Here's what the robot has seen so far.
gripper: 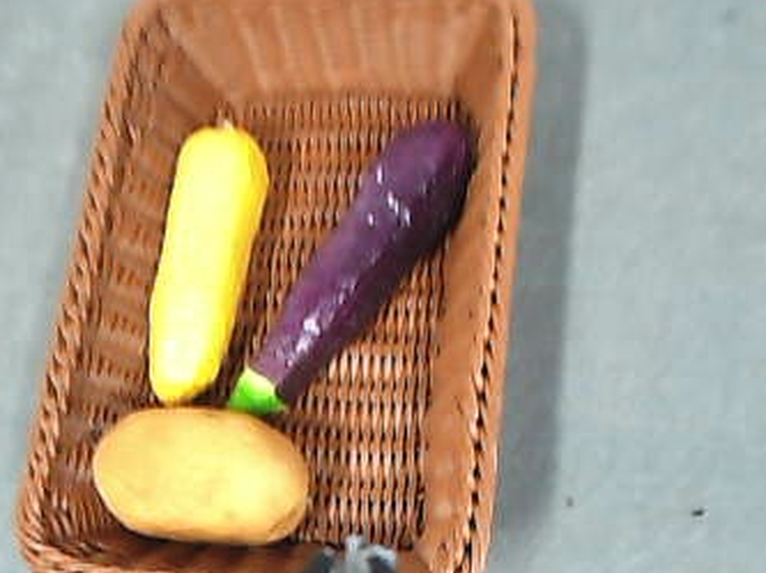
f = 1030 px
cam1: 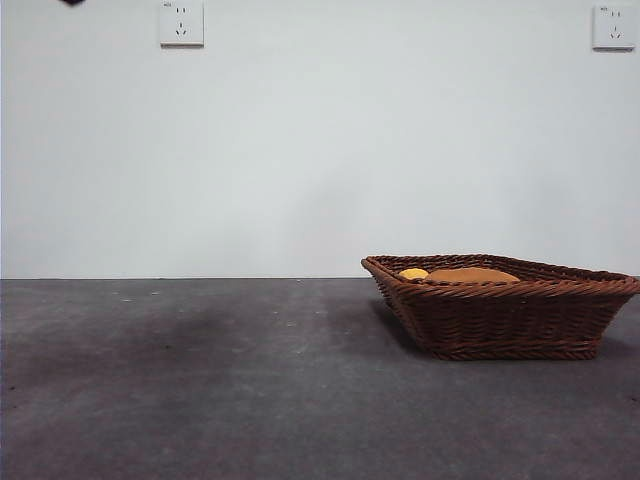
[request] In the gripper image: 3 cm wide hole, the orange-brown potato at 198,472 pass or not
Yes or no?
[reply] no
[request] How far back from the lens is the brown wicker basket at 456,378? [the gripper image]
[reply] 42.7 cm
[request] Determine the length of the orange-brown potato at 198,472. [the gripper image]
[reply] 8.8 cm
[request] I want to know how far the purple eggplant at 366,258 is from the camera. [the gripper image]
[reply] 44.8 cm
